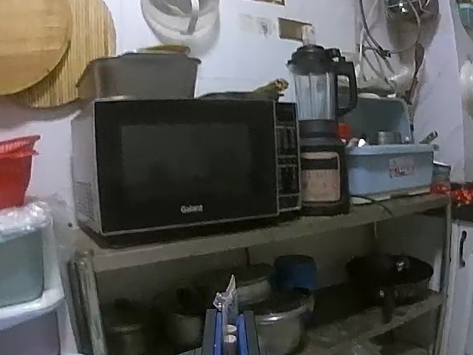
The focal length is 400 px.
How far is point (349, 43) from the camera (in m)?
1.43
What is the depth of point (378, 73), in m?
1.46
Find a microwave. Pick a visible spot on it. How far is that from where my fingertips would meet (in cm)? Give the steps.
Where the fingertips would meet: pixel (231, 335), depth ≈ 12.9 cm
Microwave: pixel (153, 165), depth ≈ 75.7 cm
Ahead = object depth - fingertip depth = 75.7 - 12.9 = 62.8 cm
Right of the fingertips ≈ -14.3 cm
Down from the fingertips ≈ -14.9 cm
Distance = √(ahead² + right² + down²) = √(62.8² + (-14.3)² + (-14.9)²) = 66.1 cm
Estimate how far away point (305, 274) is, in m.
1.15
